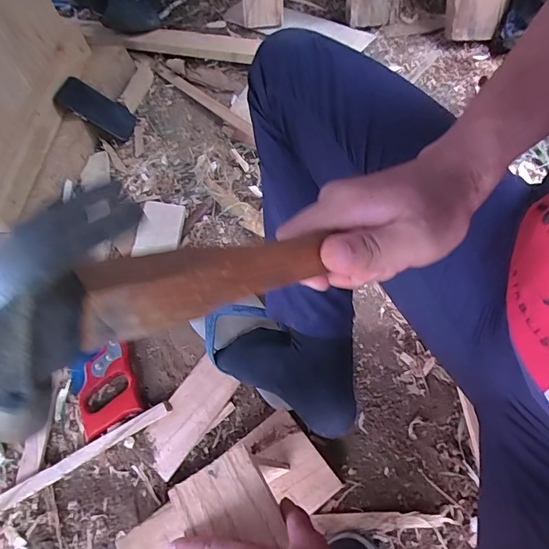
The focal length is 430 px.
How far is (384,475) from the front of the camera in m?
0.545

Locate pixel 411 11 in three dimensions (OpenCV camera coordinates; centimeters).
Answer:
(32.4, -62.0, 100.7)

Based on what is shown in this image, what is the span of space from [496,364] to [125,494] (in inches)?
20.50

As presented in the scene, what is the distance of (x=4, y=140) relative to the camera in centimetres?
72.3

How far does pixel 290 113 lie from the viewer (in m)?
0.425

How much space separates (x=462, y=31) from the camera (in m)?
0.927

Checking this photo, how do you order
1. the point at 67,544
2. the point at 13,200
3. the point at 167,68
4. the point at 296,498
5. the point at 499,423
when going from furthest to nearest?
the point at 167,68 > the point at 13,200 > the point at 67,544 > the point at 296,498 > the point at 499,423

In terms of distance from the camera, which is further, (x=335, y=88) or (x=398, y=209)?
(x=335, y=88)

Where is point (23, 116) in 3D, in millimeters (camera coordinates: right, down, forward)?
(-453, -284, 769)

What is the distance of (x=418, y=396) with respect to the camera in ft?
1.938

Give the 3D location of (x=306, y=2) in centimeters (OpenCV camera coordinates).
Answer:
(8.2, -69.4, 108.8)

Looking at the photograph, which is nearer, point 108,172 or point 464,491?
point 464,491

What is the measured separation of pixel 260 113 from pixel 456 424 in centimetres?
46.2

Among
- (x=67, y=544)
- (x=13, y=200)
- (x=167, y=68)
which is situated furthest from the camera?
(x=167, y=68)

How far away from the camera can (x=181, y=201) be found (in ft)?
2.612

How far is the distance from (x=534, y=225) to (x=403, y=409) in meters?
0.387

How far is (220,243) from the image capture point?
2.498ft

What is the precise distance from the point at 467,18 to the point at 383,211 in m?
0.915

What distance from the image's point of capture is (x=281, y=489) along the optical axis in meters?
0.512

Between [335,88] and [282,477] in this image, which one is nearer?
[335,88]

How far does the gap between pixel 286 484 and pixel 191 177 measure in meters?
0.557

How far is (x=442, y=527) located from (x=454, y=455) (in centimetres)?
8.4

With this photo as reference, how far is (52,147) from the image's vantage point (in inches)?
31.12
